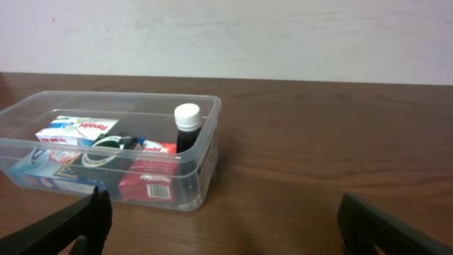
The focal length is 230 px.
Where does the container at column 144, row 110 sit, left or right, with respect to the gripper?
1. right
2. left
2

How far away from the viewer does the container at column 144, row 110 sit?
1. 13.8 inches
2. 6.6 inches
1

